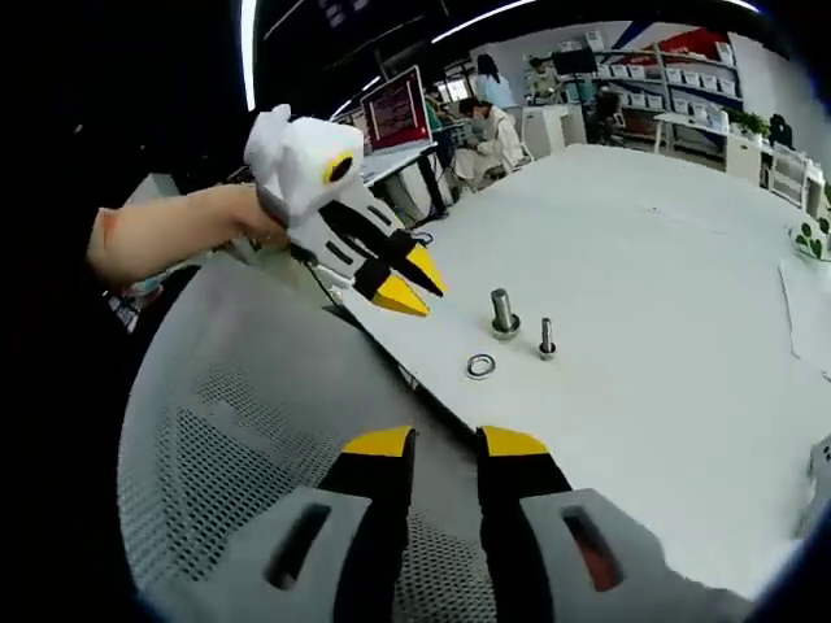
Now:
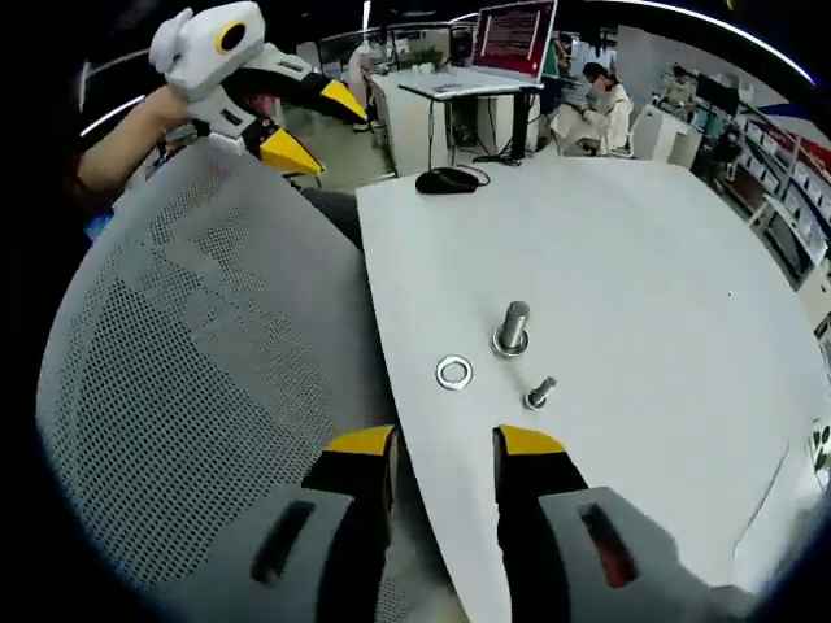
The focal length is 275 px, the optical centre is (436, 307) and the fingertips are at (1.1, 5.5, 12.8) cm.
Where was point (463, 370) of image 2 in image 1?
[485, 362]
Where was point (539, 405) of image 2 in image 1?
[552, 350]
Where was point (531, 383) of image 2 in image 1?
[537, 344]
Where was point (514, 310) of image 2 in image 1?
[496, 296]
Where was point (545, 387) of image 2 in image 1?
[545, 329]
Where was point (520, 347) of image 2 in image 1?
[515, 324]
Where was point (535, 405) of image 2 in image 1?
[549, 352]
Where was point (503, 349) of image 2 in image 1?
[504, 332]
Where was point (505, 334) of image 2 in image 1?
[499, 318]
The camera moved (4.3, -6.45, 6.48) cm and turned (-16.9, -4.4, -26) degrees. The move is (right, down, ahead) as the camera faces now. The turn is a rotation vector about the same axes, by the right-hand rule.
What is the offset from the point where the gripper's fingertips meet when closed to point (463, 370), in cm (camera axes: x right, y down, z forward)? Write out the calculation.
In image 1: (485, 362)
Lens distortion: small
With the camera's turn undone = (485, 362) rotated by (16.9, 4.4, 26) degrees = (494, 303)
Parallax in y = 303 - 370 = -67 px
Pixels from centre = 303 - 307 = -4 px
Depth = (focal length * move down - pixels from centre * move ahead) / parallax = (275 * (-6.45) - (-4) * 6.48) / (-67) = (-1773.75 - (-25.92)) / (-67) = -1747.83 / (-67) = 26.1 cm
Right of the camera ~ 2.6 cm
Down from the camera ~ 6.1 cm
From the fingertips = (right, down, depth) - fingertips = (2.6, 6.1, 26.1) - (1.1, 5.5, 12.8) = (1.5, 0.6, 13.3) cm
Between the fingers? no
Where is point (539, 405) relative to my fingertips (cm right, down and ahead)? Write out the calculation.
In image 1: (552, 350)
Lens distortion: small
With the camera's turn undone = (552, 350) rotated by (16.9, 4.4, 26) degrees = (560, 323)
Parallax in y = 323 - 405 = -82 px
Pixels from centre = 323 - 307 = 16 px
Depth = (focal length * move down - pixels from centre * move ahead) / parallax = (275 * (-6.45) - 16 * 6.48) / (-82) = (-1773.75 - 103.68) / (-82) = -1877.43 / (-82) = 22.9 cm
Right of the camera ~ 9.5 cm
Down from the camera ~ 9.0 cm
From the fingertips = (right, down, depth) - fingertips = (9.5, 9.0, 22.9) - (1.1, 5.5, 12.8) = (8.4, 3.5, 10.1) cm
Between the fingers? no
